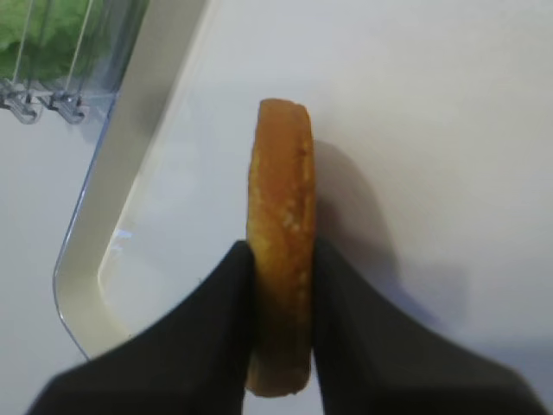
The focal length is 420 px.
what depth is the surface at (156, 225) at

Around 9.7 in.

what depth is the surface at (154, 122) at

Around 9.3 in.

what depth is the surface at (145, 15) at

Around 7.9 in.

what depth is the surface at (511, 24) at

Around 5.6 in.

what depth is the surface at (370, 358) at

Around 2.4 in.

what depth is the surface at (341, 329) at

Around 2.9 in.

